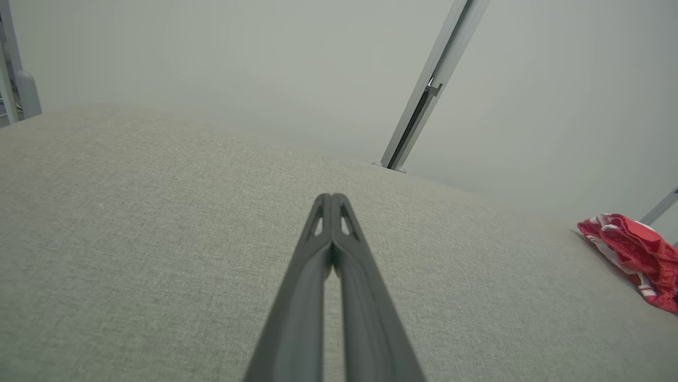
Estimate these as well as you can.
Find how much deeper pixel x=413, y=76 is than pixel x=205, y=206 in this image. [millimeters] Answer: Roughly 421 mm farther from the camera.
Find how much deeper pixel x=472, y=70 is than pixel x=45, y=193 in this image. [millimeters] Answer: Roughly 460 mm farther from the camera.
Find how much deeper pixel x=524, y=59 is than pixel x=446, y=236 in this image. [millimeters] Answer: Roughly 325 mm farther from the camera.
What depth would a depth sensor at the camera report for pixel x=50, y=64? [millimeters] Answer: Around 640 mm.
